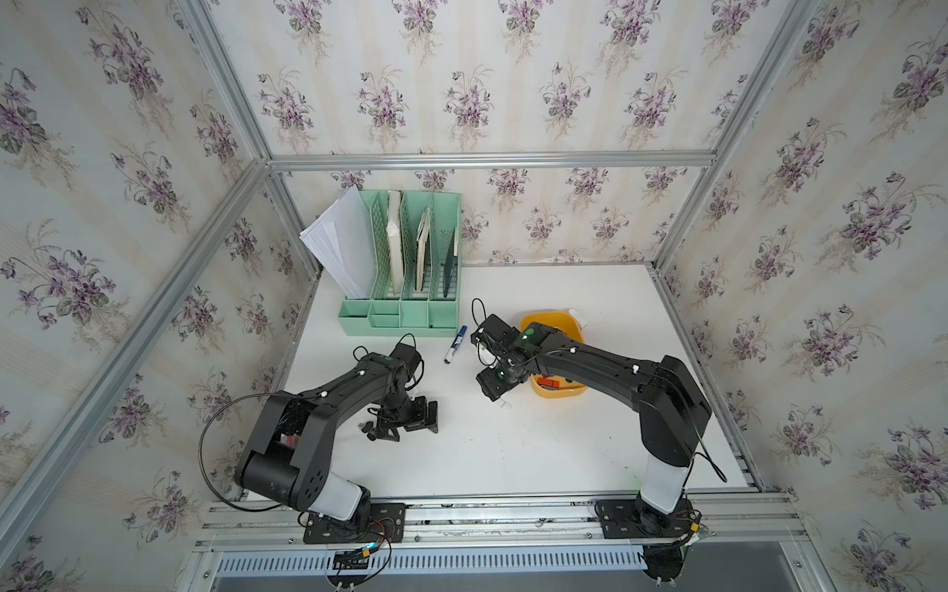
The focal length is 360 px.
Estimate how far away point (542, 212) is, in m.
1.140
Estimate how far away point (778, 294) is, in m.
0.822
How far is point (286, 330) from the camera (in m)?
1.097
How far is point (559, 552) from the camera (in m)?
0.716
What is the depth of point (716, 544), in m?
0.730
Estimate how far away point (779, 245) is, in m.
0.812
